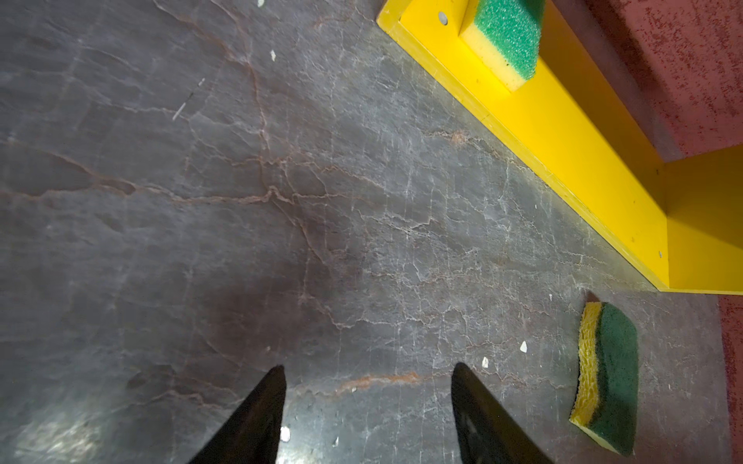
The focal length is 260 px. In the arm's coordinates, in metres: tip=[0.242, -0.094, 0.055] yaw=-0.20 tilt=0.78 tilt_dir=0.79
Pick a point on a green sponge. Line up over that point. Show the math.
Green sponge: at (506, 36)
Spot straight below the gripper: (321, 349)
Offset right in the image ≈ 0.132 m
Offset up in the image ≈ 0.206 m
Image right, in the arm's axes = (cos(yaw), sin(yaw)) = (cos(-0.20), sin(-0.20)) = (0.980, -0.199)
Image up, in the arm's axes = (-sin(yaw), cos(yaw)) = (0.199, 0.980)
Move = offset right * image right + offset up * image up = 0.132 * (0.980, -0.199) + 0.206 * (0.199, 0.980) = (0.170, 0.176) m
Goal = tip + move = (0.242, -0.094) + (0.170, 0.176) = (0.412, 0.082) m
Length of the move = sqrt(0.170^2 + 0.176^2) = 0.245 m
Lined up to begin with (within 0.02 m)? 0.245 >= 0.02, so no
